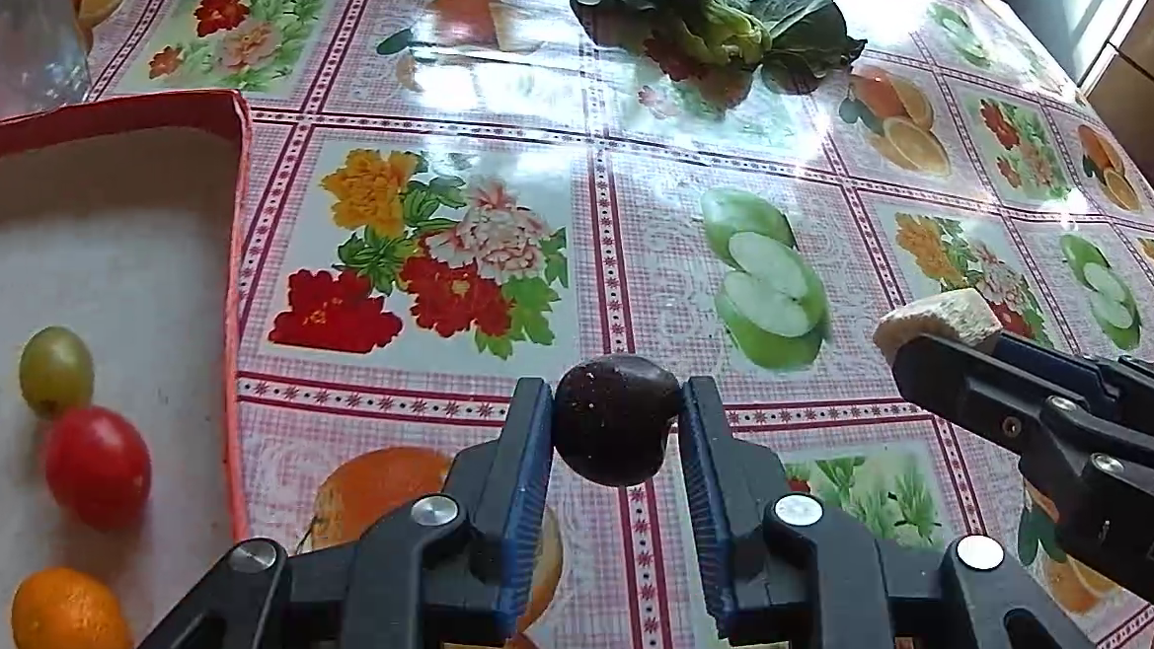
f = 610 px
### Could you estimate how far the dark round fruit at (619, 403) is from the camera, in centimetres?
11.5 centimetres

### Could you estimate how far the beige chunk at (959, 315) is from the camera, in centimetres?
14.2 centimetres

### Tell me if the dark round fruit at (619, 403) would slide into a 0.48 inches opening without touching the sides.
nope

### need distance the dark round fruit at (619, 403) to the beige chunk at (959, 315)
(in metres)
0.096 metres

